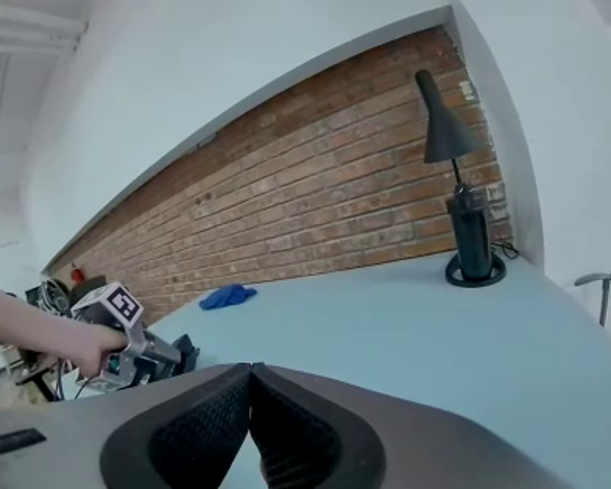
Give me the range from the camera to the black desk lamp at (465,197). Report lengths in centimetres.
45
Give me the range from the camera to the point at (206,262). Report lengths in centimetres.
109
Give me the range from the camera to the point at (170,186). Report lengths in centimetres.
105
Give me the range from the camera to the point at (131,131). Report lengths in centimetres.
88
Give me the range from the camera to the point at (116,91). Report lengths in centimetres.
86
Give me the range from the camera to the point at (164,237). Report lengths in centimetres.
116
